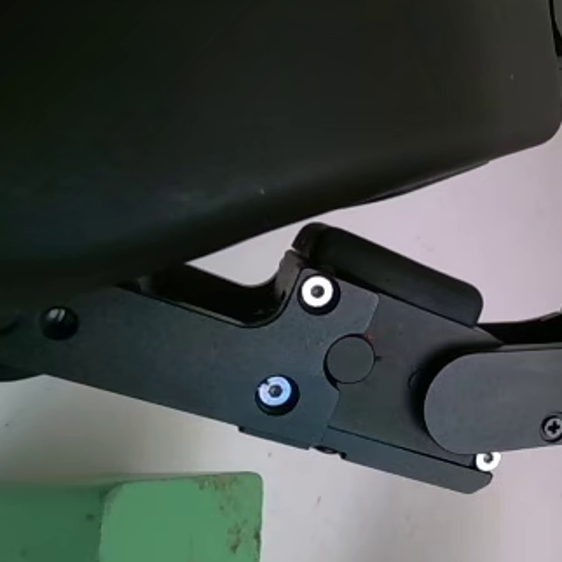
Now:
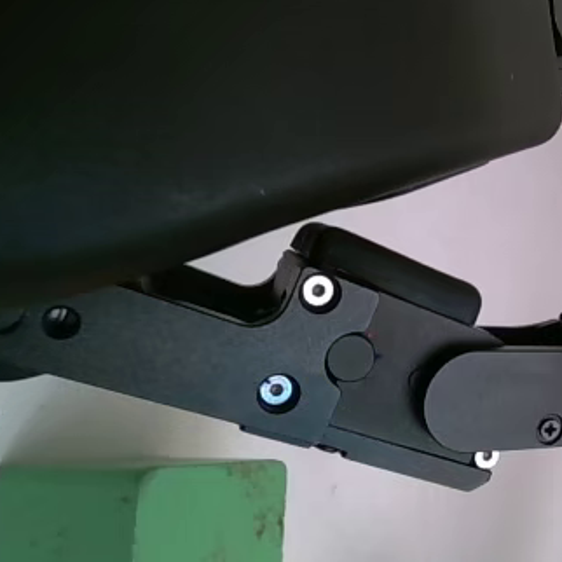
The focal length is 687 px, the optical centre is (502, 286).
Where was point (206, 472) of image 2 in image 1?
[176, 486]
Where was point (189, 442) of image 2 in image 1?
[162, 456]
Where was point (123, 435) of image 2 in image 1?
[94, 450]
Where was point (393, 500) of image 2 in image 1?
[381, 510]
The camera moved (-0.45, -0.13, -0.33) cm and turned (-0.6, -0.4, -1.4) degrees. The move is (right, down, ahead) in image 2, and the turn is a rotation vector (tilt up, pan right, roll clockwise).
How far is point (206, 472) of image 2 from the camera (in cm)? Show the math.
Match in image 1: (176, 486)
Lens distortion: small
Corrected for the turn = (176, 486) rotated by (0.6, 0.4, 1.4) degrees = (178, 470)
Shift in x = 178 − 206 = -28 px
Pixels from centre = 178 − 502 = -324 px
Depth = (focal length × move right − pixels from centre × move ahead) ÷ shift = (687 × (-0.45) − (-324) × (-0.33)) ÷ (-28) = (-309.15 − 106.92) ÷ (-28) = -416.07 ÷ (-28) = 14.9 cm
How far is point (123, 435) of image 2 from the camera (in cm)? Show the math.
Match in image 1: (94, 450)
Lens distortion: small
Corrected for the turn = (94, 450) rotated by (0.6, 0.4, 1.4) degrees = (98, 432)
Shift in x = 98 − 123 = -25 px
Pixels from centre = 98 − 502 = -404 px
Depth = (focal length × move right − pixels from centre × move ahead) ÷ shift = (687 × (-0.45) − (-404) × (-0.33)) ÷ (-25) = (-309.15 − 133.32) ÷ (-25) = -442.47 ÷ (-25) = 17.7 cm
